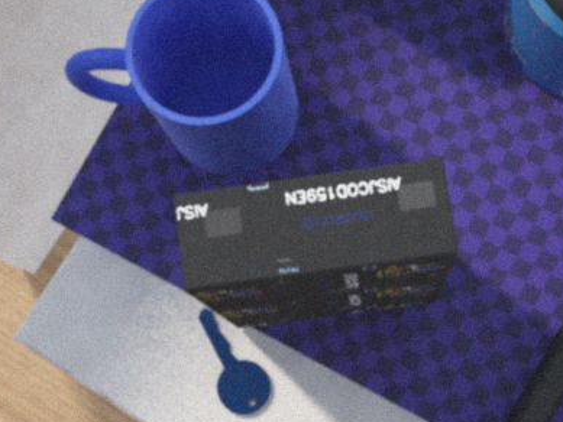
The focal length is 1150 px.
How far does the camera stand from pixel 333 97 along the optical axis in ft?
1.914

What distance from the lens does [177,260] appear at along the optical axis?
575mm

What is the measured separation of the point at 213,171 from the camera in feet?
1.892

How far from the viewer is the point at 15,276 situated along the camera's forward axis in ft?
4.773

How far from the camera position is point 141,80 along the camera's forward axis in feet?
1.653

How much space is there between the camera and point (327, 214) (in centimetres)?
40.7

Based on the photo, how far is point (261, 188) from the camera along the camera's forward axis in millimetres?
410

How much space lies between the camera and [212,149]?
0.527m

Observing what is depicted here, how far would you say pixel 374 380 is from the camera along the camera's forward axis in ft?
1.824
